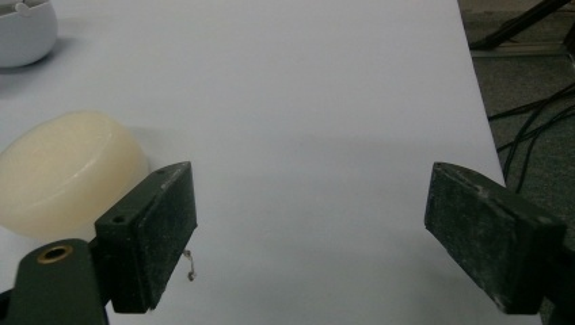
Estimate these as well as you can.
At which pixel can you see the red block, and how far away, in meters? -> This photo doesn't show any red block.
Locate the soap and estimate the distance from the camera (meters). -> (64, 174), 0.125 metres
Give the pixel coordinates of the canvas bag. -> I don't see any canvas bag in this image.
